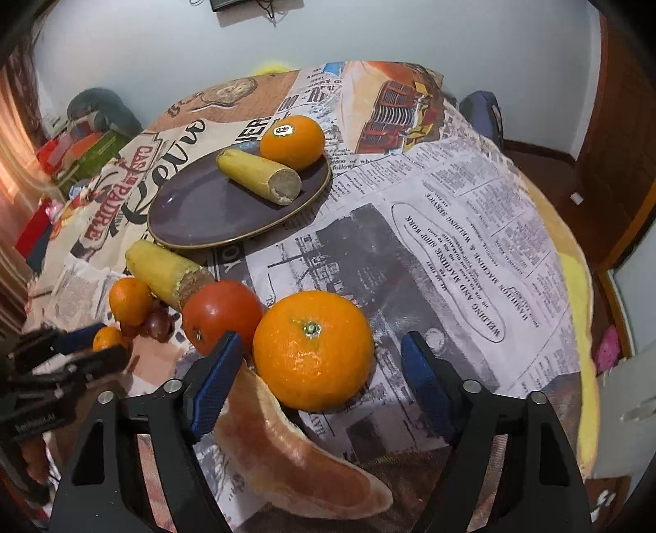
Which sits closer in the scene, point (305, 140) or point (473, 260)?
point (473, 260)

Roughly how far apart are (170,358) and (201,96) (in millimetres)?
570

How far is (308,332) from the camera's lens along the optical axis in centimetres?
11.2

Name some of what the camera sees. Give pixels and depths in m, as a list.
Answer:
- purple plate (197, 213): 0.230 m
- grapefruit wedge (299, 463): 0.092 m
- printed newspaper-pattern cloth (451, 230): 0.178 m

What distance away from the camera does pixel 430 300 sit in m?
0.15

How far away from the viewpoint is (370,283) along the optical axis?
0.17m

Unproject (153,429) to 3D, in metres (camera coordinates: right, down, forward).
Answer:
(-0.048, 0.045, 0.050)

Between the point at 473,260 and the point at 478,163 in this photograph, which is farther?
the point at 478,163

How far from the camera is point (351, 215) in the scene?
0.20m

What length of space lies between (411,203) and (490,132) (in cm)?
120.5

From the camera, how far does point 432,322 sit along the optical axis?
14.2 cm

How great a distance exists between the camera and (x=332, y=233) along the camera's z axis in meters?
0.20

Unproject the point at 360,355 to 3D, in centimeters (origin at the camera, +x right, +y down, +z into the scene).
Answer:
(1.8, 3.9, 11.2)

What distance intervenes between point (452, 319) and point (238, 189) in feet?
0.75

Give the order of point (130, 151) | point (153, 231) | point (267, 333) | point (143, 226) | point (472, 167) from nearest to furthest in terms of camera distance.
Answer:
1. point (267, 333)
2. point (153, 231)
3. point (472, 167)
4. point (143, 226)
5. point (130, 151)

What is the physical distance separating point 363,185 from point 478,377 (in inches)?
7.15

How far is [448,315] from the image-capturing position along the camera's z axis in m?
0.14

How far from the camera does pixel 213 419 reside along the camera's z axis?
7.3 cm
